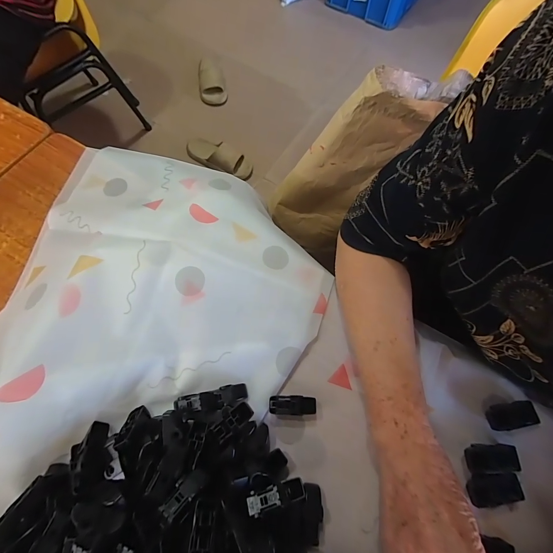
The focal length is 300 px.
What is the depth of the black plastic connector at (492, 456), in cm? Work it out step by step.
Opposite edges: (464, 458), (518, 457)
Actual span: about 5.3 cm
Apparent span = sqrt((518 - 464)^2 + (458 - 457)^2) = 54 px
Depth = focal length * actual span / apparent span = 300 * 5.3 / 54 = 29.4 cm
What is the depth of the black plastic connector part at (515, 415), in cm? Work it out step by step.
Opposite edges: (487, 420), (535, 410)
Actual span: about 5.1 cm
Apparent span = sqrt((535 - 487)^2 + (420 - 410)^2) = 49 px
Depth = focal length * actual span / apparent span = 300 * 5.1 / 49 = 31.2 cm
